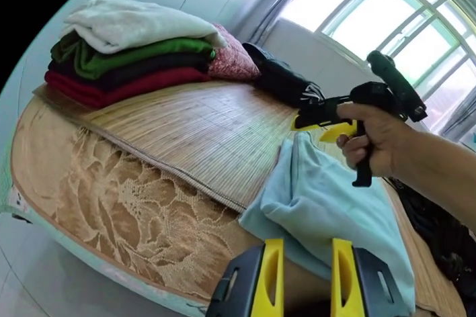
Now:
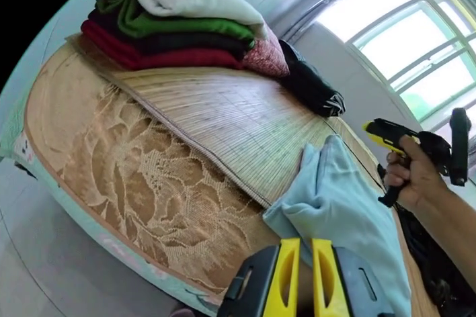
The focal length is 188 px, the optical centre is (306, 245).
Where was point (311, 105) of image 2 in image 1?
[288, 100]
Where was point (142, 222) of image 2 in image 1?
[132, 247]
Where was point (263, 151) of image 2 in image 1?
[235, 156]
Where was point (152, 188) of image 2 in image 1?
[133, 214]
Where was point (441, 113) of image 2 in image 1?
[425, 83]
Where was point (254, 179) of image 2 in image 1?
[227, 186]
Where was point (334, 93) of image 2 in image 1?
[308, 84]
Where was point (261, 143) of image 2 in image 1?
[233, 149]
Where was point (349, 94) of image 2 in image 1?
[327, 81]
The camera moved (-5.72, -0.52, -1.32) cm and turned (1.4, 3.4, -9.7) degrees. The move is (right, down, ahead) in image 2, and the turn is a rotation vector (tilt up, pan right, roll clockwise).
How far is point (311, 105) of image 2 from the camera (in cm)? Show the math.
In image 1: (288, 100)
Lens distortion: too large to triangulate
Estimated depth: about 111.9 cm
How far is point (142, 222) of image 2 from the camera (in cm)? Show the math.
In image 1: (132, 247)
Lens distortion: too large to triangulate
Estimated depth: about 29.2 cm
